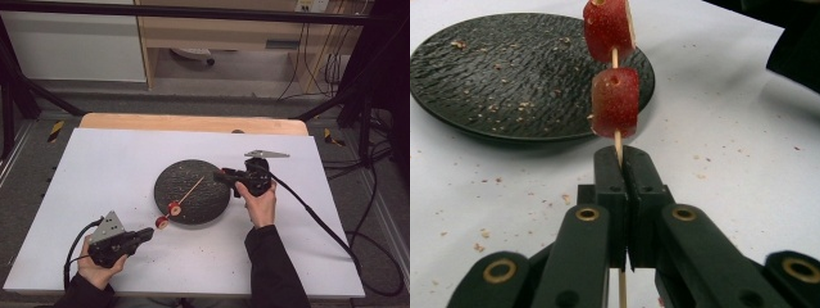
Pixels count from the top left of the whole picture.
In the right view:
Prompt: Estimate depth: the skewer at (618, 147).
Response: 10.7 centimetres

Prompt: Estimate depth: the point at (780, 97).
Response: 30.8 centimetres

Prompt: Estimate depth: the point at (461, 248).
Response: 14.2 centimetres

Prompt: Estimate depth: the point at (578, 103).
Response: 22.7 centimetres

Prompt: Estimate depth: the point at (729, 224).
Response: 18.5 centimetres

